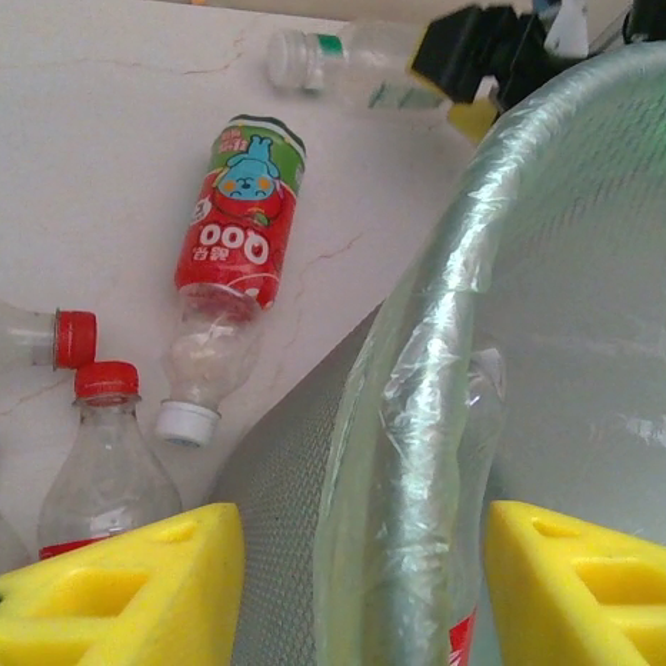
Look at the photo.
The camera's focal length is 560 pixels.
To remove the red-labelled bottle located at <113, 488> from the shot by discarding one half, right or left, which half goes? left
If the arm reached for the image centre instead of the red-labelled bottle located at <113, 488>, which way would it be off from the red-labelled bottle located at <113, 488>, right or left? right
